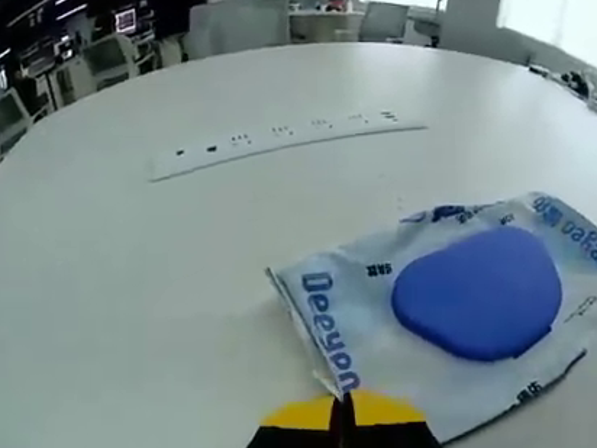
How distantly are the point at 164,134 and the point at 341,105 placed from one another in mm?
214

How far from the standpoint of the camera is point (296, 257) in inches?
6.97

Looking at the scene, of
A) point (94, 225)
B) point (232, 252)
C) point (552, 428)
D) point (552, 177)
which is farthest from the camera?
point (552, 177)

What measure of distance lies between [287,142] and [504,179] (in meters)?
0.208

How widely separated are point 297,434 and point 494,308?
0.112m

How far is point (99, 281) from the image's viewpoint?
0.561 ft

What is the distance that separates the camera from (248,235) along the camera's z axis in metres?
0.192

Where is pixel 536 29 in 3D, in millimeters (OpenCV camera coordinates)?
(1722, -1613, 1458)

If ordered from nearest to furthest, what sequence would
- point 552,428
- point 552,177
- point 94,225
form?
point 552,428 < point 94,225 < point 552,177

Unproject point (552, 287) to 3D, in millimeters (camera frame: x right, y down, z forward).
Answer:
(143, 33, 126)

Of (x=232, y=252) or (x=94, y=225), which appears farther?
(x=94, y=225)

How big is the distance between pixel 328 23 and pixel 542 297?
3.404m

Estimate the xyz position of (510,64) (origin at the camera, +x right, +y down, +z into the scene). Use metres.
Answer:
(0.811, -0.685, 0.891)

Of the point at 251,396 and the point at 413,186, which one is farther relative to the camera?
the point at 413,186

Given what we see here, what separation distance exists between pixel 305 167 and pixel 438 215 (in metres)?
0.114

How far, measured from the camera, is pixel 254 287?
0.162 metres

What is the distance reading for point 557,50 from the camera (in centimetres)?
134.4

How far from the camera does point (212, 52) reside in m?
1.211

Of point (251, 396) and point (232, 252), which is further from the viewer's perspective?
point (232, 252)

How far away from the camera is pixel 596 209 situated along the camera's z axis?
0.206 meters

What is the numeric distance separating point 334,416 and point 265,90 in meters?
0.420

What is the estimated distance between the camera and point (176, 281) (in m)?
0.168

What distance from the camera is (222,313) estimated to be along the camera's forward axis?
151 mm
